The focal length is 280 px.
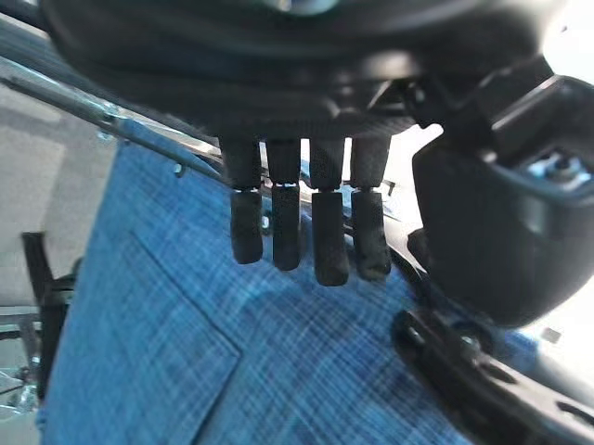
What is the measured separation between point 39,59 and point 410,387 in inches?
10.57

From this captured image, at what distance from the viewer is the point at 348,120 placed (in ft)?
0.237

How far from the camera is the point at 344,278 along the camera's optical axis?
0.443 ft

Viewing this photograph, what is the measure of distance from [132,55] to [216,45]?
0.015m

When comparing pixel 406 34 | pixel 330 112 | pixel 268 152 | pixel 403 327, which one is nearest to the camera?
pixel 406 34

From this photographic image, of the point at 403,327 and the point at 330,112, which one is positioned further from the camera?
the point at 403,327

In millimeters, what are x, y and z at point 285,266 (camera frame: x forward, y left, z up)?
(145, 13, -17)

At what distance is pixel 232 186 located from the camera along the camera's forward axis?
0.445ft

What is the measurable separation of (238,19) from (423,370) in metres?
0.087

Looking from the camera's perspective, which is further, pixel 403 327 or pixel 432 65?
pixel 403 327

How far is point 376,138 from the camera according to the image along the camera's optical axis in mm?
112

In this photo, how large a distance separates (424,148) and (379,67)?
2.3cm

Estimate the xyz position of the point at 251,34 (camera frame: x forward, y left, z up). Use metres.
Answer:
(0.043, 0.009, 0.030)

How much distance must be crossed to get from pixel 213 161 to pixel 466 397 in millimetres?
197

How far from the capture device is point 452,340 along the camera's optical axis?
0.252ft

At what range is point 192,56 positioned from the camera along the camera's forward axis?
4.6 cm

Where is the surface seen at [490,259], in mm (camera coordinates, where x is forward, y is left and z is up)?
(62, -39, -6)

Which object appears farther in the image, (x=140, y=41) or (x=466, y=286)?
(x=466, y=286)

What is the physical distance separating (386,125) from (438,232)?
0.111 ft

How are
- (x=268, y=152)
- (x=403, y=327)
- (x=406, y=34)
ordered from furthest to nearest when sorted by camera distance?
1. (x=268, y=152)
2. (x=403, y=327)
3. (x=406, y=34)

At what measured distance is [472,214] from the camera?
0.060 metres

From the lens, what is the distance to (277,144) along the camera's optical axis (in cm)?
12.3

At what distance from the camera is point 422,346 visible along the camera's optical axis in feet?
0.262
